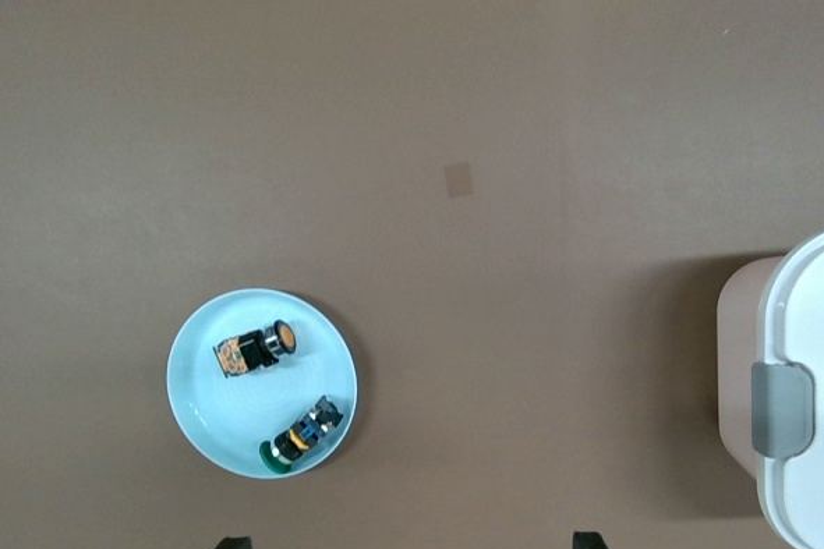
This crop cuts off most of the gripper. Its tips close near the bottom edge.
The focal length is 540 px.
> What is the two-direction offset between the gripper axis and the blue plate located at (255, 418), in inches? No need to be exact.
left: 7 inches, down: 2 inches
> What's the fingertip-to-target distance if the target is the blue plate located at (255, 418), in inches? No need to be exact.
16 inches
